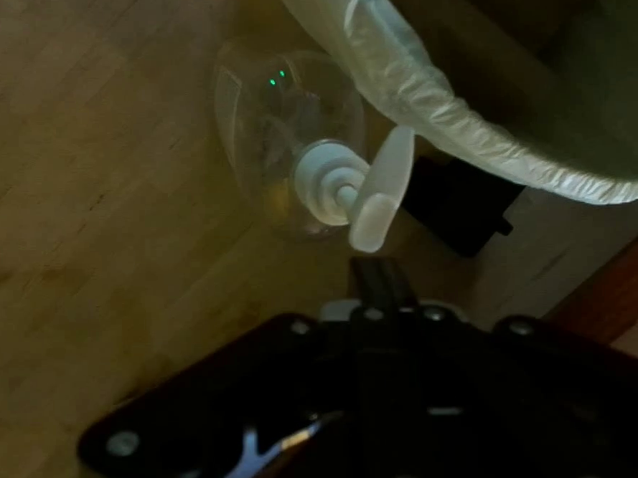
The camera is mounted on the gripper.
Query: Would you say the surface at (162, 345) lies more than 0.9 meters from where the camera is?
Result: nope
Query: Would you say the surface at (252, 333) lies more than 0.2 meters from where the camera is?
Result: nope
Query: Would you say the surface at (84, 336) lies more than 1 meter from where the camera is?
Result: nope
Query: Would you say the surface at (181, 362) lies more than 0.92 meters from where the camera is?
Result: nope
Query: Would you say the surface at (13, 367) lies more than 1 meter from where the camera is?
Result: nope
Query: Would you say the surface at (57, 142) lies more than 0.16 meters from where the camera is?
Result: yep
